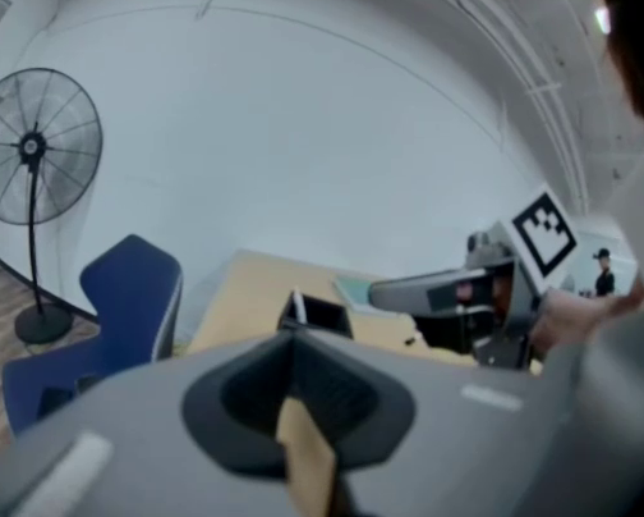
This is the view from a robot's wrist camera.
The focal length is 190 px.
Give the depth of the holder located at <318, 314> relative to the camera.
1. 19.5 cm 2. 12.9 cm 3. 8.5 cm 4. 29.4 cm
4
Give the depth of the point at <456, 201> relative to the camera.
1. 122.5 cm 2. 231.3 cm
1
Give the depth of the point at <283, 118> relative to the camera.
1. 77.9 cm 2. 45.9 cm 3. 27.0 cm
1
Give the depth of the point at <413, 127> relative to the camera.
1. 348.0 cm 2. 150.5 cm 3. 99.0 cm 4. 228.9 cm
3
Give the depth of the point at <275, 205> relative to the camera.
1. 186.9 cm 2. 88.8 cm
2
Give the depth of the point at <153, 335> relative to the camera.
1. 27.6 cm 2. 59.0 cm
1
